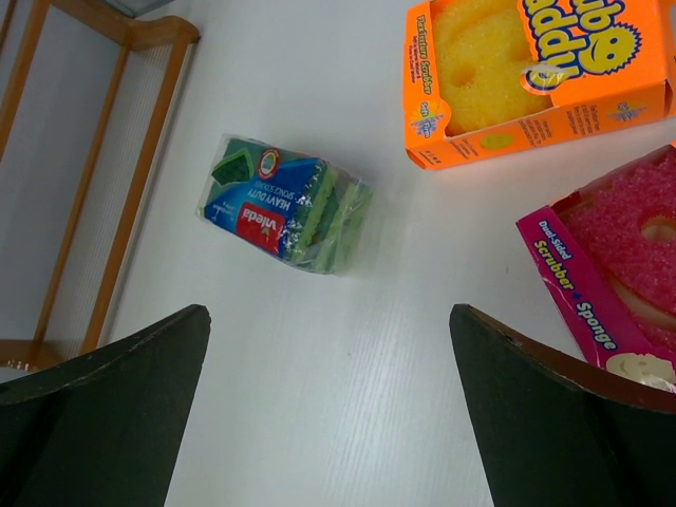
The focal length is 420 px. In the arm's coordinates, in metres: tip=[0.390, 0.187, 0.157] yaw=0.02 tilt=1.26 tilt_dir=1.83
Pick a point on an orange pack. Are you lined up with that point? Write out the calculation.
Orange pack: pixel (608, 52)
Where the gripper would land if lowered vertically: (463, 343)
Error right in the image ≈ 0.103 m
Error up in the image ≈ 0.130 m
Image right, in the arm's axes = (cos(yaw), sin(yaw)) = (cos(0.02), sin(0.02)) = (1.000, 0.020)
Image up, in the arm's axes = (-sin(yaw), cos(yaw)) = (-0.020, 1.000)
Move = error right × image right + error up × image up = 0.103 × (1.000, 0.020) + 0.130 × (-0.020, 1.000) = (0.100, 0.132) m
Goal = tip + move = (0.390, 0.187) + (0.100, 0.132) = (0.490, 0.319) m
Distance to move = √(0.100² + 0.132²) = 0.166 m
Lined up (within 0.02 m)? 0.166 ≥ 0.02, so no
